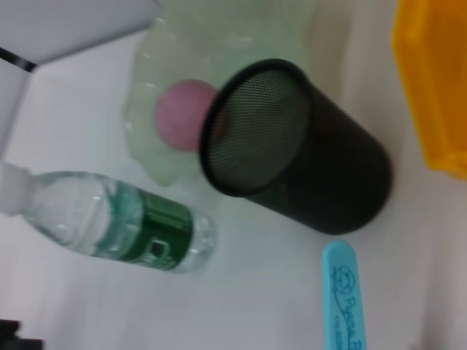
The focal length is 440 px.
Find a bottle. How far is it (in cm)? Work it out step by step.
Location: (96, 215)
Edge pixels: (96, 256), (112, 179)
Span in the image = √((112 - 96)² + (256 - 179)²) = 79 px
Actual span ≈ 5.6 cm
Depth = focal length × actual span / span in the image = 440 × 5.6 / 79 = 31.2 cm
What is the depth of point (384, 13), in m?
0.339
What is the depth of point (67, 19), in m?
0.614
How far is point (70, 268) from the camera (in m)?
0.529
